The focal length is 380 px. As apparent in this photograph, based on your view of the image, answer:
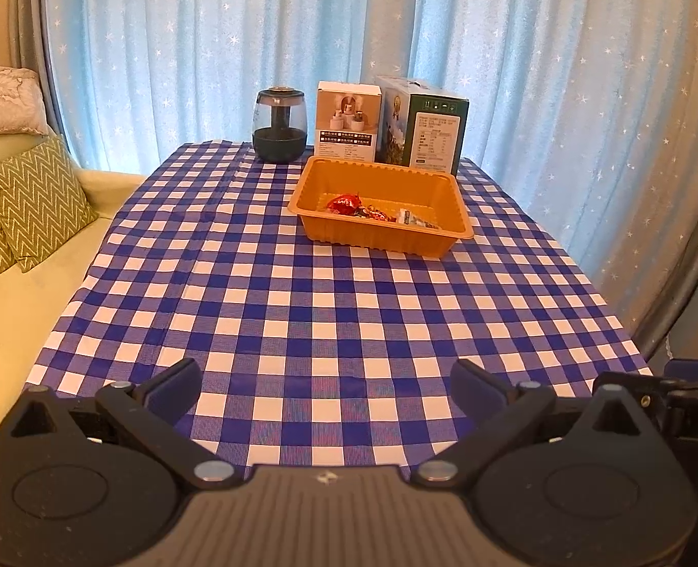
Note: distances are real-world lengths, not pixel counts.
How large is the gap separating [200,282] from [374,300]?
229 millimetres

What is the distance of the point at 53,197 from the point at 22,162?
0.177 metres

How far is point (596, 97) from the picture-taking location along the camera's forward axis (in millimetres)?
808

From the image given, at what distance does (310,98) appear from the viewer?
1.001 m

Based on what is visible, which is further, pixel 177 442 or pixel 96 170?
pixel 96 170

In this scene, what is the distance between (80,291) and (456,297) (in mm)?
517

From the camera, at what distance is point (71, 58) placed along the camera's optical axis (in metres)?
0.940

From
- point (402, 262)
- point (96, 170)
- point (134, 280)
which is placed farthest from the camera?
point (96, 170)

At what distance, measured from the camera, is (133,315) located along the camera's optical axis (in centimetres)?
41.1

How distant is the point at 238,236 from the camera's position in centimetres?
57.2

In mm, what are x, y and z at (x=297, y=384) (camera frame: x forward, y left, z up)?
(372, 51, -102)

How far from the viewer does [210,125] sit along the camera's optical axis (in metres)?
1.096

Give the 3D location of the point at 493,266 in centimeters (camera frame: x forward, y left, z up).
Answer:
(57.7, -23.1, 2.6)

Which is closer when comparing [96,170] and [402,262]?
[402,262]

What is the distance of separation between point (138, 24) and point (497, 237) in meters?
1.245

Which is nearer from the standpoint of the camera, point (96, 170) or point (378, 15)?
point (378, 15)

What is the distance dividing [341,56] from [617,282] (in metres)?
1.249

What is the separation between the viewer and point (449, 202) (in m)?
0.632

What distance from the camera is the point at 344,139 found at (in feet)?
2.508

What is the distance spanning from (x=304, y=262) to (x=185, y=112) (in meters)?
0.882

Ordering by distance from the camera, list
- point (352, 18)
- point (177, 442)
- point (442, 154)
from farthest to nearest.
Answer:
point (352, 18), point (442, 154), point (177, 442)

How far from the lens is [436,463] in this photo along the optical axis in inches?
2.51

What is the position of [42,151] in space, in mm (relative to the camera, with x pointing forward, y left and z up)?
(933, 1052, 448)
